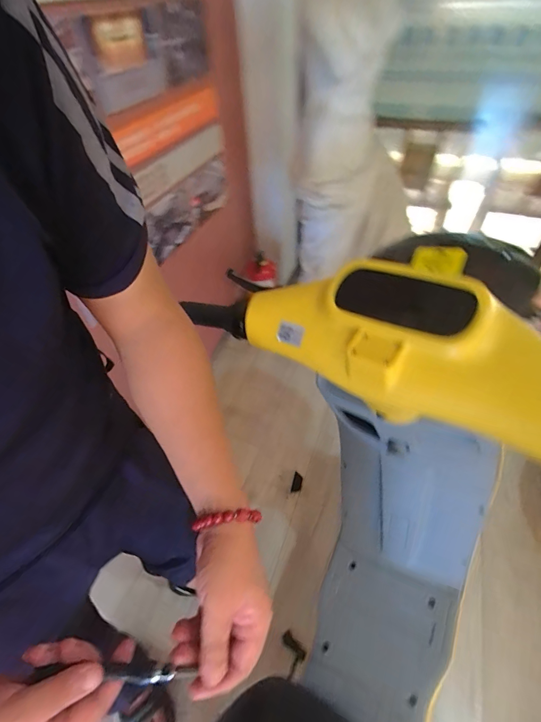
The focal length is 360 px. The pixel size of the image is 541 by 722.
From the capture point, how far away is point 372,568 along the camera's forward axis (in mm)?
889

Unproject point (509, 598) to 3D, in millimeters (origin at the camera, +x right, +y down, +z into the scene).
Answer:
(693, 688, 1043)

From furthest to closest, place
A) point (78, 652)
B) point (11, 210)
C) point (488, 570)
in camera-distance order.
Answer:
point (488, 570) → point (78, 652) → point (11, 210)

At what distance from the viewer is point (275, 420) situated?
147.1cm

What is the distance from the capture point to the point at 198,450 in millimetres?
342

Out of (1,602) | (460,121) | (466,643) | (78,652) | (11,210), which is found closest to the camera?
(11,210)

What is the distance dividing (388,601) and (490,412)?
73.0 cm

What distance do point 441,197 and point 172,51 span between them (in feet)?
4.78

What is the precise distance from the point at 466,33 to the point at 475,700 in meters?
1.89

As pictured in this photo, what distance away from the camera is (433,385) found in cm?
34.1

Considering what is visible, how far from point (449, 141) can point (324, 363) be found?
1.78 metres

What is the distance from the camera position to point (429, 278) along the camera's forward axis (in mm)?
370

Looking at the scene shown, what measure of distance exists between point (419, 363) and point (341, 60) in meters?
0.92

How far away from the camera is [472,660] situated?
37.48 inches

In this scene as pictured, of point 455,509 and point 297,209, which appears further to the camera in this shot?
point 297,209

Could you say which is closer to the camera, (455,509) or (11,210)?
(11,210)

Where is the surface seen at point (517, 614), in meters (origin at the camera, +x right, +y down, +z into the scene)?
(0.699, 0.719, 1.018)

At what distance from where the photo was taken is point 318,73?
1.02 meters

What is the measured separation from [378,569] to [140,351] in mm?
839

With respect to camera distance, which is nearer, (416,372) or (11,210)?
(11,210)

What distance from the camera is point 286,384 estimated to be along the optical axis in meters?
1.55

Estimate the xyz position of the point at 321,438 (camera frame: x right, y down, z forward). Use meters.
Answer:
(0.200, 0.301, 1.401)

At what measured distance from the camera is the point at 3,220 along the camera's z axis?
0.20 metres
